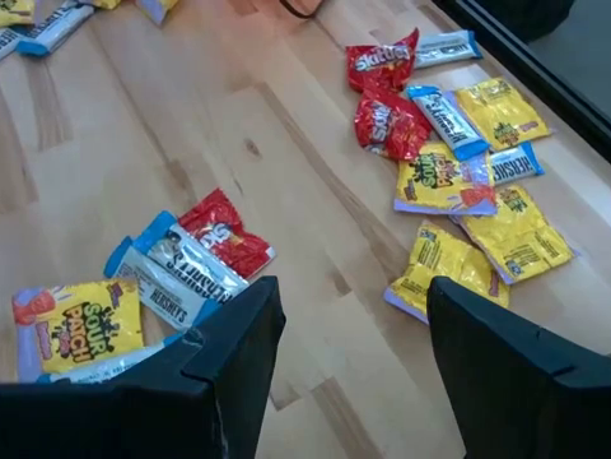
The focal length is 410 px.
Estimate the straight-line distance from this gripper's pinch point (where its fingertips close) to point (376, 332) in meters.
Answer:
0.196

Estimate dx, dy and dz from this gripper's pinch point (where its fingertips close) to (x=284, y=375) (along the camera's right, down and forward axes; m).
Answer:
(-0.029, 0.080, 0.171)

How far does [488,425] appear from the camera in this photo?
0.076 m

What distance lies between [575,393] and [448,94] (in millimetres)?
381

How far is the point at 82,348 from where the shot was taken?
0.918 feet

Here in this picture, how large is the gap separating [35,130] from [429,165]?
34.5cm

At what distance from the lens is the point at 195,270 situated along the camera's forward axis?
294mm

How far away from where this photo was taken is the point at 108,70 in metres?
0.406

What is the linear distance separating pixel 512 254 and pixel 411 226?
0.258 ft

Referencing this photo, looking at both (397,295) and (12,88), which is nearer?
(397,295)

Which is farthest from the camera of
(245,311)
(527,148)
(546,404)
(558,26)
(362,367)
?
(558,26)

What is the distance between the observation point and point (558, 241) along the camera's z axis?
0.318 m

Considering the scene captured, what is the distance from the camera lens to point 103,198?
0.341 meters

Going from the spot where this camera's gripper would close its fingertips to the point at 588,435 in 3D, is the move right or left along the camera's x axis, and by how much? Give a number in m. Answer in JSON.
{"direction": "right", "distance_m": 0.022}

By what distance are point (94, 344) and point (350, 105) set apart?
0.289 meters

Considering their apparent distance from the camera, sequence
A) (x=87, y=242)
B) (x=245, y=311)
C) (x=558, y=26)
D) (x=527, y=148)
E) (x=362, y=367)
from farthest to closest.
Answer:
(x=558, y=26) → (x=527, y=148) → (x=87, y=242) → (x=362, y=367) → (x=245, y=311)

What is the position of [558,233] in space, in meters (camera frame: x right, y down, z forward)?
(0.203, 0.004, 0.322)

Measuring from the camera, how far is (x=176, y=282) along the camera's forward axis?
29.1 centimetres

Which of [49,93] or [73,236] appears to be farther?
[49,93]

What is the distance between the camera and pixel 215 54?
16.52 inches

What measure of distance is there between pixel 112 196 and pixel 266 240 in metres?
0.132

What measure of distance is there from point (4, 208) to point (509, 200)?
0.406 meters

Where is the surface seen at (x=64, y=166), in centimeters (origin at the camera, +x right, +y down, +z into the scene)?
(-20.3, -5.3, 35.5)

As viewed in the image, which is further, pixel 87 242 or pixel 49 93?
pixel 49 93

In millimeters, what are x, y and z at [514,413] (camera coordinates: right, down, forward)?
(35, 31, 68)

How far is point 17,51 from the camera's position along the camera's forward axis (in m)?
0.415

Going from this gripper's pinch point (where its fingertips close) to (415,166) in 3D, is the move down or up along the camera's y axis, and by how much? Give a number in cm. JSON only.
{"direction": "up", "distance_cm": 7.1}
